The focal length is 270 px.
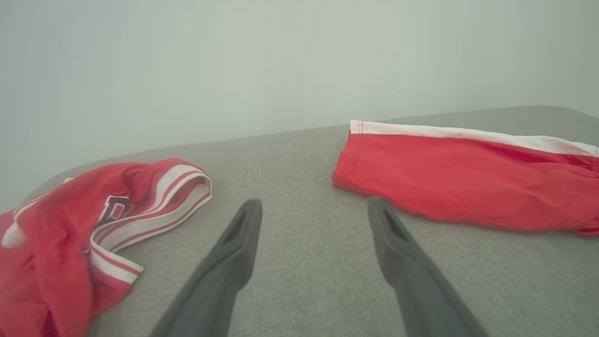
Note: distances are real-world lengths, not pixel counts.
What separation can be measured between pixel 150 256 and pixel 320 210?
16.9cm

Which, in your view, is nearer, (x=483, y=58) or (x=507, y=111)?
(x=507, y=111)

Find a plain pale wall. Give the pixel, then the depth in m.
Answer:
[242, 60], 0.568 m

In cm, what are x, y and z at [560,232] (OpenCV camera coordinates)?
(26.9, 6.5, 24.5)

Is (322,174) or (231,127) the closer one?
(322,174)

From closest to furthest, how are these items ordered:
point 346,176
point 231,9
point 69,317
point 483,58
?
point 69,317 < point 346,176 < point 231,9 < point 483,58

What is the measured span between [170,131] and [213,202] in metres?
0.382

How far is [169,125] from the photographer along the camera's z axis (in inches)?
24.24

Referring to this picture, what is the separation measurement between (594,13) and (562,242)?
0.716m

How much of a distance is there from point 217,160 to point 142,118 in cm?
31.4

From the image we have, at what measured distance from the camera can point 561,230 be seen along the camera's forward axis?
246 millimetres

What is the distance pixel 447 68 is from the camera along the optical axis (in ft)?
2.061

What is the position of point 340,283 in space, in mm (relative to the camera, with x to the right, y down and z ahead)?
(34, 97, 218)

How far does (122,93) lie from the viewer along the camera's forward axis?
56.7 centimetres

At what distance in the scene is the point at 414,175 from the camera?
29.7 cm

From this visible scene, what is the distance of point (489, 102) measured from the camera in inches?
26.83

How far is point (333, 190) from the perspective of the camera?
317mm

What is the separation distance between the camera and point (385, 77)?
24.57 inches
